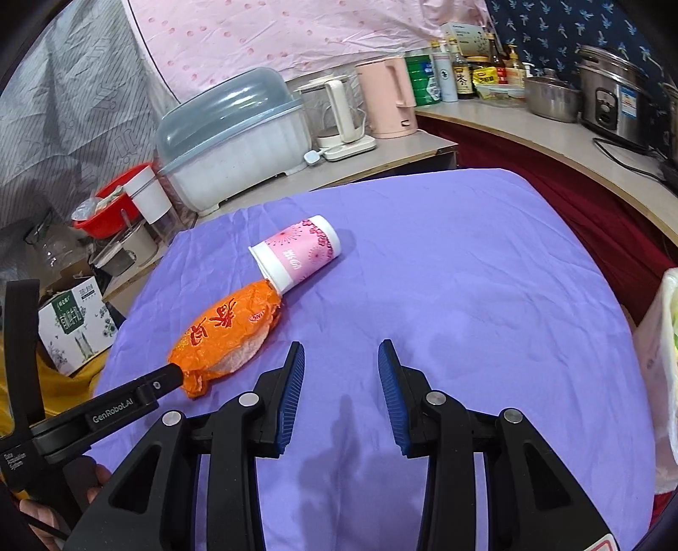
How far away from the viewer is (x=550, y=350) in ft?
0.52

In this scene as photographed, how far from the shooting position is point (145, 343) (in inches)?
11.13

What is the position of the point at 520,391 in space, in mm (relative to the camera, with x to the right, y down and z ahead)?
(131, 78, 147)

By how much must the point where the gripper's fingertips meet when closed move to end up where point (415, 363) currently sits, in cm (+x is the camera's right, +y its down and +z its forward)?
(5.6, 2.4, 6.0)

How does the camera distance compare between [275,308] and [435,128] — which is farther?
[435,128]

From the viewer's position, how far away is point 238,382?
0.699ft

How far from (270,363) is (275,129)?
1.767 feet

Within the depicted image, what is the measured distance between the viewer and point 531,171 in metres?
0.44

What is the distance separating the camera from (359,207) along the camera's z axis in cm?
36.1

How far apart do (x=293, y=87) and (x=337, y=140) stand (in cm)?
28.2

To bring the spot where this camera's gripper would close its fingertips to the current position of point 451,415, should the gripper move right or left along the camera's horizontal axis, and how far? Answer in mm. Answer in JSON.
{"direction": "right", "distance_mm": 32}

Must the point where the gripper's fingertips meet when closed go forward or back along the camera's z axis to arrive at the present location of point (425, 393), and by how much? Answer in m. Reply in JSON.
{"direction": "back", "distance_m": 0.047}

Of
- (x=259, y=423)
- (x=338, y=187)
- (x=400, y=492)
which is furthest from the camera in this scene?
(x=338, y=187)

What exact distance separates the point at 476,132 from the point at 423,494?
702 millimetres

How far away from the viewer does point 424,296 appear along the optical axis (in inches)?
9.04

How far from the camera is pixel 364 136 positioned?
0.64 meters

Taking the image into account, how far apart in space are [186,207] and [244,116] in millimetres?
293

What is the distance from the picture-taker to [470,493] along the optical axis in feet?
0.13

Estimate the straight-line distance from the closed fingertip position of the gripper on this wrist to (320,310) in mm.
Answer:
124

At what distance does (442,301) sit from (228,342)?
0.20m

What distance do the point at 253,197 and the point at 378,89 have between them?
0.45 meters

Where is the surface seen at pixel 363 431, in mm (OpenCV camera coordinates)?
(16, 102, 163)

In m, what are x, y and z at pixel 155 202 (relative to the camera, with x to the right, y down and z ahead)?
(-0.430, -0.190, 0.477)

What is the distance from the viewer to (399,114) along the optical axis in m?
0.61

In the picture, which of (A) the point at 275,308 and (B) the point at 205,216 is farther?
(B) the point at 205,216

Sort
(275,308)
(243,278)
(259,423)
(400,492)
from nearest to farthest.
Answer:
(259,423) → (400,492) → (275,308) → (243,278)

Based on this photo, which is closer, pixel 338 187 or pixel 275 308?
pixel 275 308
